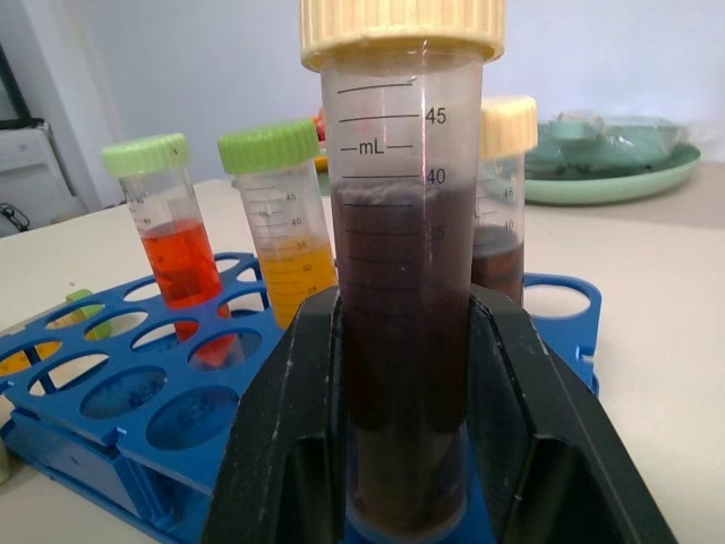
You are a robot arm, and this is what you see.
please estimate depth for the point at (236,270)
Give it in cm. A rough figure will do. The camera is 24 centimeters from the point at (236,270).
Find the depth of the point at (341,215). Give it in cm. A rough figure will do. The depth is 8 centimeters.
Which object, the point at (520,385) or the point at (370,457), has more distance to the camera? The point at (370,457) is more distant.
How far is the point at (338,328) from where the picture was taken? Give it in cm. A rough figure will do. Estimated at 8 centimeters.
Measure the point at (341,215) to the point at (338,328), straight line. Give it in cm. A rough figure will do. About 2 centimeters apart.
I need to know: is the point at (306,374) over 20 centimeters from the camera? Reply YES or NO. NO.
